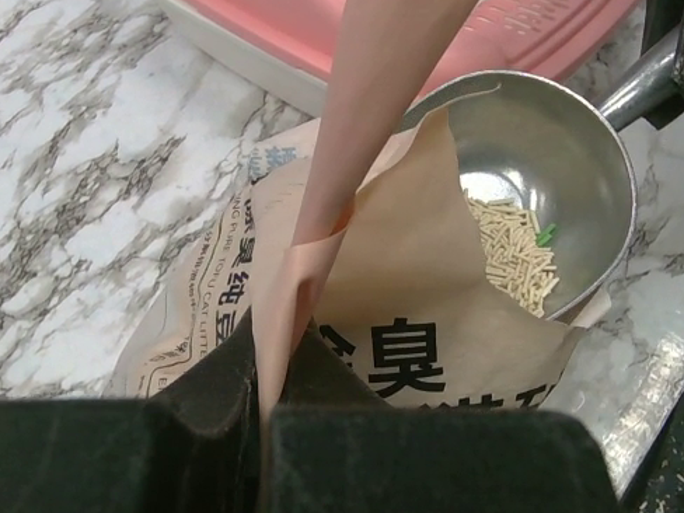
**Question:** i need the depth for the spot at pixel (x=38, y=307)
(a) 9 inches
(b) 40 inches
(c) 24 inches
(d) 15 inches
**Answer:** d

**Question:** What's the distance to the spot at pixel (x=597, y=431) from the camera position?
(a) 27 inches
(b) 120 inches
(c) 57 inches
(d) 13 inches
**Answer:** d

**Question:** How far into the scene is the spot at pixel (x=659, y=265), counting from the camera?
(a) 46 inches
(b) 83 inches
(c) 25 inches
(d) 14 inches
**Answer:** d

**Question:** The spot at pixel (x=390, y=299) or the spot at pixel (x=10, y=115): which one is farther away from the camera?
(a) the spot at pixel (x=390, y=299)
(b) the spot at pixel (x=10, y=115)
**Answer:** b

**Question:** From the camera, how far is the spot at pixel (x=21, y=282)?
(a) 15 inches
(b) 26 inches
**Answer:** a

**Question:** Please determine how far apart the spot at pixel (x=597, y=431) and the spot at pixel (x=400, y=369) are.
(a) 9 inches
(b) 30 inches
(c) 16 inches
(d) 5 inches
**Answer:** a

